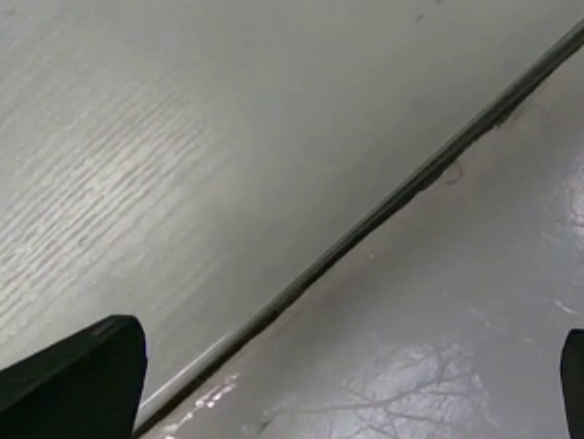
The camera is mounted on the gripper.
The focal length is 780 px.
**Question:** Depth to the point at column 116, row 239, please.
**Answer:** 23.5 cm

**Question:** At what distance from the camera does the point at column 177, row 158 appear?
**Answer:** 23.3 cm

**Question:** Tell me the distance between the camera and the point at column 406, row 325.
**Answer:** 23.3 cm

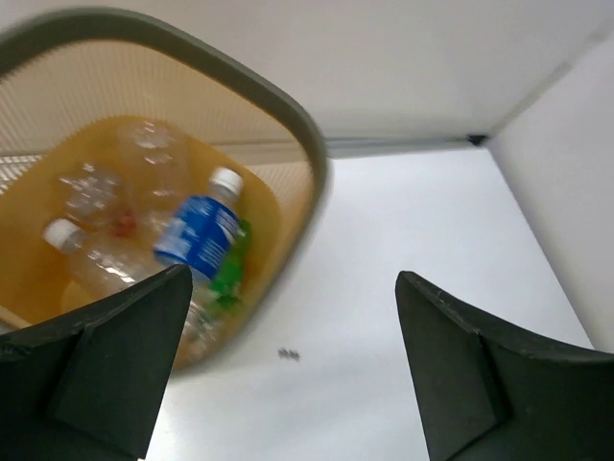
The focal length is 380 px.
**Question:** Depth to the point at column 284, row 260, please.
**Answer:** 25.3 cm

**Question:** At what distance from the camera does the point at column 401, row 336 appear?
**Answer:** 57.8 cm

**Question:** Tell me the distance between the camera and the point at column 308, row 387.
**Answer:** 50.8 cm

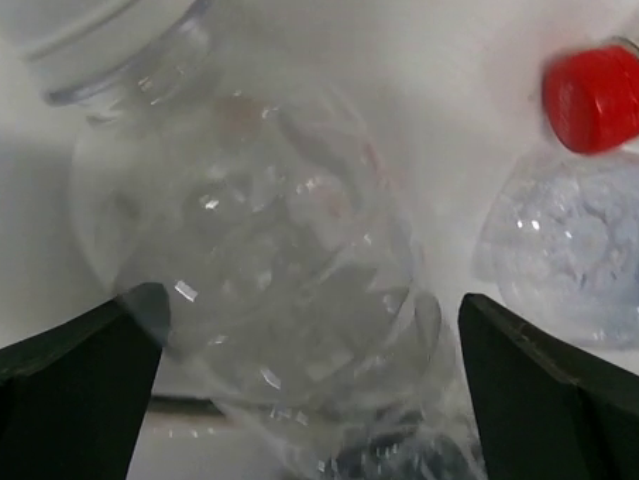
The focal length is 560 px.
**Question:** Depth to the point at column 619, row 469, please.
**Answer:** 6.4 cm

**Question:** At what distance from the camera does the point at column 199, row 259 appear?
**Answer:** 13.9 cm

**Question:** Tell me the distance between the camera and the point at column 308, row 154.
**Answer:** 14.7 cm

